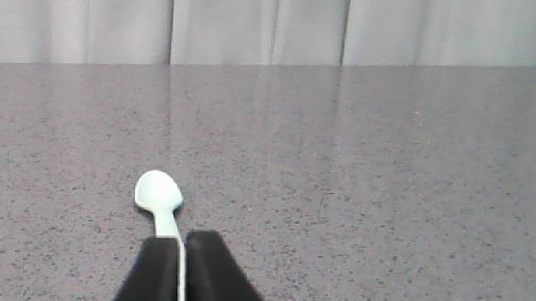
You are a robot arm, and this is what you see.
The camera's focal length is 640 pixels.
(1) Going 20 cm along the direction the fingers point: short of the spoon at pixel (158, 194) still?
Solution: yes
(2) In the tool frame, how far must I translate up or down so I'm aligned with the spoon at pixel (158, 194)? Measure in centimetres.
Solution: 13.4 cm down
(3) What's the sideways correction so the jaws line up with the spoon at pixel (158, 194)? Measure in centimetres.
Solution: 0.8 cm left
